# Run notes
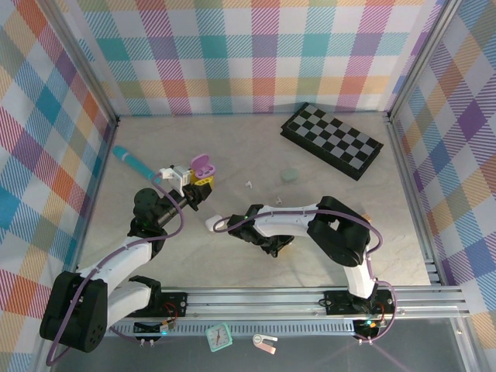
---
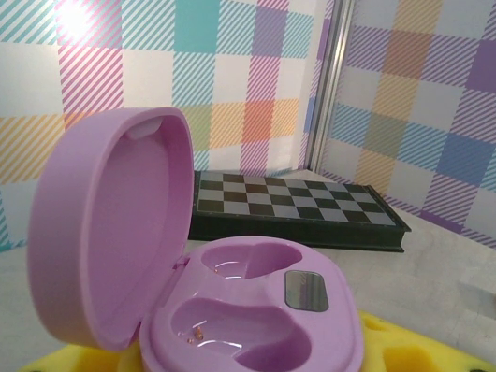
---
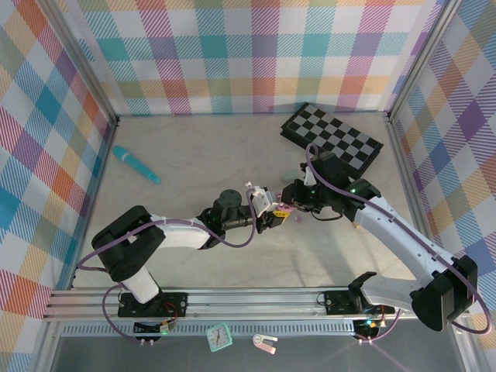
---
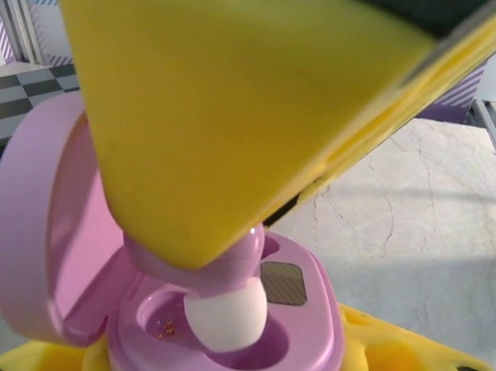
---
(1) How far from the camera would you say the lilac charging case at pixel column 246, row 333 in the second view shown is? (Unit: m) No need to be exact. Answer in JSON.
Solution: {"answer_m": 0.07}
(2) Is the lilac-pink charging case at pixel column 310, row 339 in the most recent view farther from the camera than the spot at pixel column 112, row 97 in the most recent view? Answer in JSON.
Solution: {"answer": true}
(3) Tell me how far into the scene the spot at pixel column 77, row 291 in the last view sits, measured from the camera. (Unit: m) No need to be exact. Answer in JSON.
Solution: {"answer_m": 0.07}
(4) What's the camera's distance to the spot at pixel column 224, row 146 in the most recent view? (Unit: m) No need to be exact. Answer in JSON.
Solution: {"answer_m": 0.03}
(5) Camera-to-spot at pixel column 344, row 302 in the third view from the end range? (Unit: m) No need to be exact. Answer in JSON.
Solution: {"answer_m": 0.07}
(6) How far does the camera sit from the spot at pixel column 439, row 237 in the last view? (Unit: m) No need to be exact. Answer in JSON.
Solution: {"answer_m": 0.33}
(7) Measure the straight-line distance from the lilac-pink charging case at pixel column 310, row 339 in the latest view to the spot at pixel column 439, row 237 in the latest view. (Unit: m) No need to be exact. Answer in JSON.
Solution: {"answer_m": 0.31}
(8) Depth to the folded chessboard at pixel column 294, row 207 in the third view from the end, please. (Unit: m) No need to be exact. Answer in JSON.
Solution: {"answer_m": 0.61}
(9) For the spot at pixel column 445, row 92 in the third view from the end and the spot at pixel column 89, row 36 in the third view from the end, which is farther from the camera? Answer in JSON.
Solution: {"answer": "spot at pixel column 445, row 92 in the third view from the end"}
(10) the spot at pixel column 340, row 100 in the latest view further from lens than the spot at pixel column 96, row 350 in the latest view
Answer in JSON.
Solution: {"answer": false}
